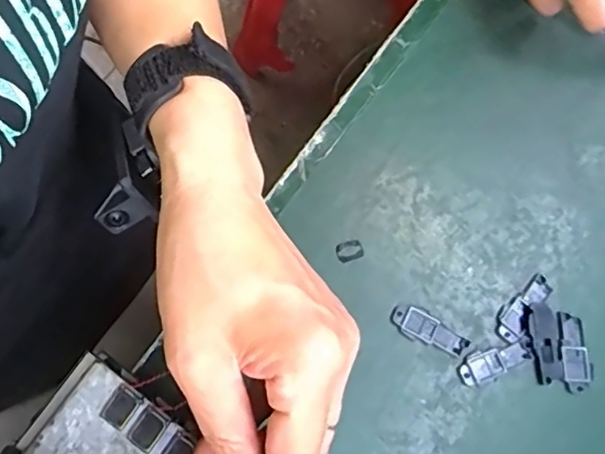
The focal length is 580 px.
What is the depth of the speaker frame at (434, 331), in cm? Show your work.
Edges: (393, 308), (461, 354)
Physical size ~ 4.3 cm
Size in pixels = sqrt((461 - 393)**2 + (354 - 308)**2) = 82 px
Distance = focal length * physical size / size in pixels = 580 * 4.3 / 82 = 30.4 cm
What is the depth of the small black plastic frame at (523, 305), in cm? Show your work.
Edges: (543, 274), (501, 338)
Physical size ~ 4.1 cm
Size in pixels = sqrt((543 - 501)**2 + (338 - 274)**2) = 77 px
Distance = focal length * physical size / size in pixels = 580 * 4.1 / 77 = 30.9 cm
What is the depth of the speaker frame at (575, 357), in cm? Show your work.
Edges: (570, 314), (577, 393)
Physical size ~ 4.1 cm
Size in pixels = sqrt((577 - 570)**2 + (393 - 314)**2) = 79 px
Distance = focal length * physical size / size in pixels = 580 * 4.1 / 79 = 30.1 cm
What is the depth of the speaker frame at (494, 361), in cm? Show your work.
Edges: (460, 379), (524, 347)
Physical size ~ 3.7 cm
Size in pixels = sqrt((524 - 460)**2 + (379 - 347)**2) = 72 px
Distance = focal length * physical size / size in pixels = 580 * 3.7 / 72 = 29.8 cm
